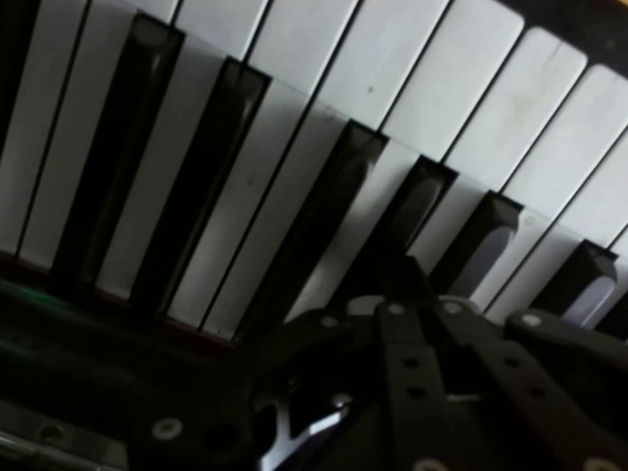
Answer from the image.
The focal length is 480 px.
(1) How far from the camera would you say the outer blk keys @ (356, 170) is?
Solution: Around 15.2cm
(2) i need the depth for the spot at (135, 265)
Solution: Around 17.5cm
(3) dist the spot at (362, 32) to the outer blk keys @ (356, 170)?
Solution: Around 4.1cm
